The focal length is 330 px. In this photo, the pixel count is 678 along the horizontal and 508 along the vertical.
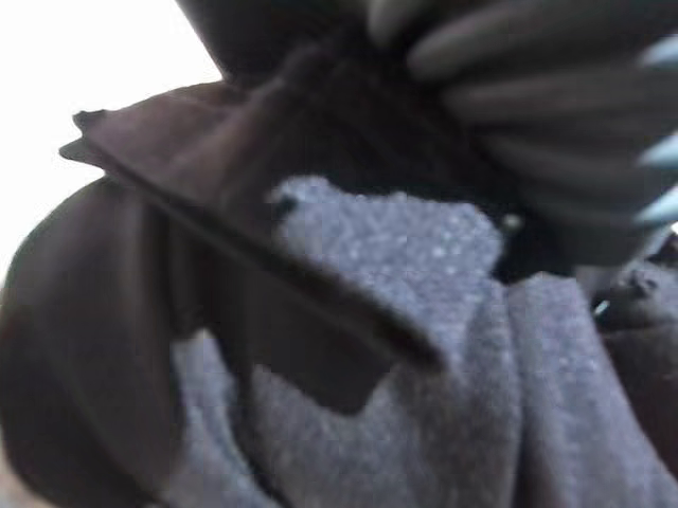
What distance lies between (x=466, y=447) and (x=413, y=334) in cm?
1.9

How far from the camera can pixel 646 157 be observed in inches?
2.37

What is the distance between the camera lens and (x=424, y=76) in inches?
2.62

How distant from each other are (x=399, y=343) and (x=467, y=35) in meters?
0.055

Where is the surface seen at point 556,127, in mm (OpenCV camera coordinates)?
(39, -27, 61)

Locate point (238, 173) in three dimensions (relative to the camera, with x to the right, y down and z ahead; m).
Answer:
(-0.021, -0.019, 0.064)

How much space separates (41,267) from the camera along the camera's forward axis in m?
0.062

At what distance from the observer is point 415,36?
2.51 inches

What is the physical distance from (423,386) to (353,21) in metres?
0.077

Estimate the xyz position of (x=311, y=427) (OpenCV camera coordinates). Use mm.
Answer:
(-6, 26, 55)

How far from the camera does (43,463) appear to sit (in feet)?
0.168

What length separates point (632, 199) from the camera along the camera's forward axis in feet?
0.215

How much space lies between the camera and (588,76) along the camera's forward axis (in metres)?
0.054

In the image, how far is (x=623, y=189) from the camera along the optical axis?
0.212 feet

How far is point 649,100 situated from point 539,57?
0.062ft

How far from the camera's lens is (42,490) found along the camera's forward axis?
0.164 ft
